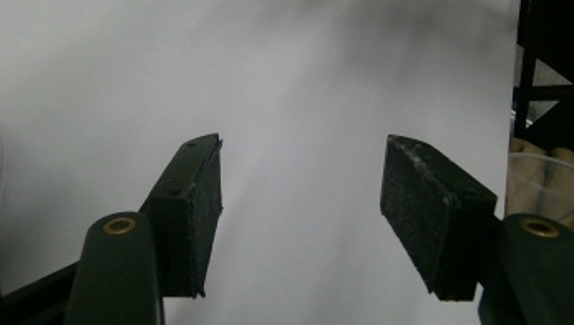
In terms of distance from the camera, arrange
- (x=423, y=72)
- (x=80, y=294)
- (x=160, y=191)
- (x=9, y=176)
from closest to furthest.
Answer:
(x=80, y=294) → (x=160, y=191) → (x=9, y=176) → (x=423, y=72)

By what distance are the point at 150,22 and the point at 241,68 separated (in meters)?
0.056

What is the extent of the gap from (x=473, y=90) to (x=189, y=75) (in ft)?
0.664

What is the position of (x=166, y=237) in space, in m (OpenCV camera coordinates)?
(-0.025, 0.016, 0.074)

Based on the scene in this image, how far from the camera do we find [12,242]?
133mm

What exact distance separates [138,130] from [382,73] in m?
0.159

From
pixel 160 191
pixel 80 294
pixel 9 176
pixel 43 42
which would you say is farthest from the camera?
pixel 43 42

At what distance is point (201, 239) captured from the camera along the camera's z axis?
0.268 ft

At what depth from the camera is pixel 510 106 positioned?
0.274m

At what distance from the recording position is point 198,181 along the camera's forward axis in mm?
81

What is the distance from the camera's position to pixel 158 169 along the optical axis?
6.50 inches

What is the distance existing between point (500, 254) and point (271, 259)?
0.111m

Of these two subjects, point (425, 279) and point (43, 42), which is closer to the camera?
point (425, 279)

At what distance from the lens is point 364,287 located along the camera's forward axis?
0.179 metres

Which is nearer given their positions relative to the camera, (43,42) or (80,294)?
(80,294)

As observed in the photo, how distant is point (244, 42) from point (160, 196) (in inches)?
6.31

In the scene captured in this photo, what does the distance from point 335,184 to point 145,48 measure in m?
0.126

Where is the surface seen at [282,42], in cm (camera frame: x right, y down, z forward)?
(-0.3, -7.5, 22.3)

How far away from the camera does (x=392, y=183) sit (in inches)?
4.00

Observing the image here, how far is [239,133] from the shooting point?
188mm

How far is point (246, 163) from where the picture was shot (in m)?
0.183

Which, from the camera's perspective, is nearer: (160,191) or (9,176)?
(160,191)

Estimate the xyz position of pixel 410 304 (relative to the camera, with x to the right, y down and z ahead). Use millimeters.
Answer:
(62, 71, 185)
